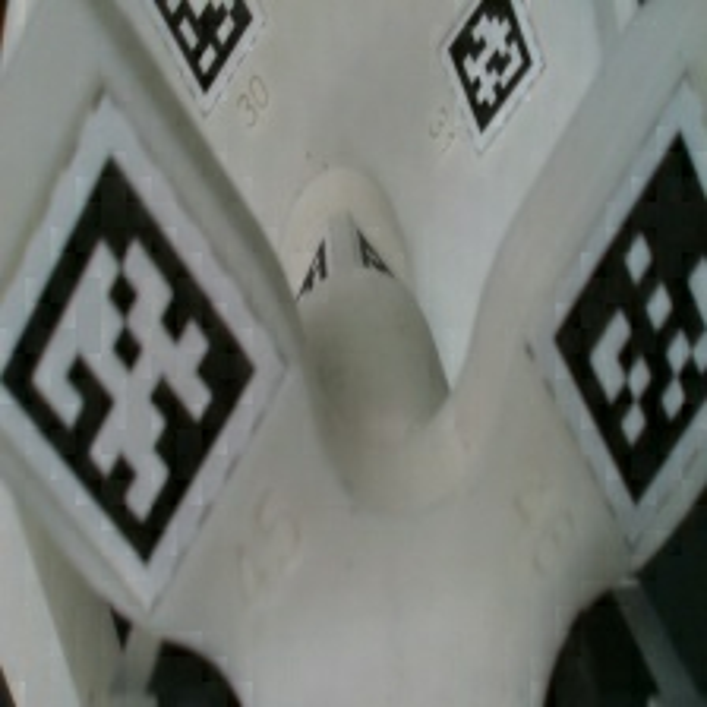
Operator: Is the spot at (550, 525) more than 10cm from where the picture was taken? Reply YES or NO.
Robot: NO
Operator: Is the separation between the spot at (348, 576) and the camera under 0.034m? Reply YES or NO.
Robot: NO
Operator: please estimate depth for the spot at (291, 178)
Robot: Approx. 16.1cm
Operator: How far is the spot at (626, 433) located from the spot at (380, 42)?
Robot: Approx. 10.9cm
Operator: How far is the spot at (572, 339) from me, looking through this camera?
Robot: Approx. 6.2cm
